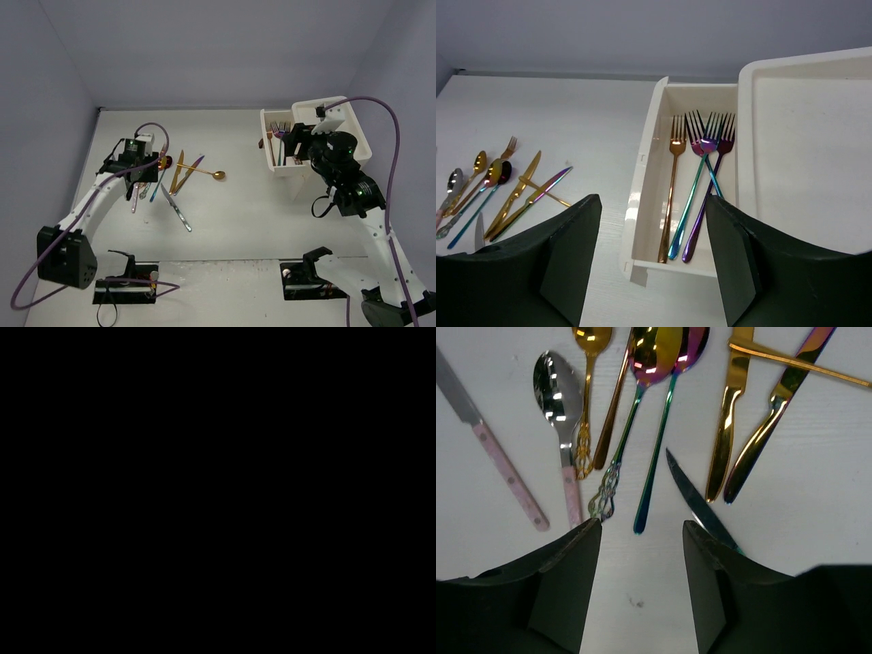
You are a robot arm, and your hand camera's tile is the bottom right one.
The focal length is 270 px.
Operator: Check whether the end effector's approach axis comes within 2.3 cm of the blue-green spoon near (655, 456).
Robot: no
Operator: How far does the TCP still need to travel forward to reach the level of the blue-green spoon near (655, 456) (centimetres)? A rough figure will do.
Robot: Measured along the approach axis, the fingertips are short of the blue-green spoon near (655, 456) by 11 cm.
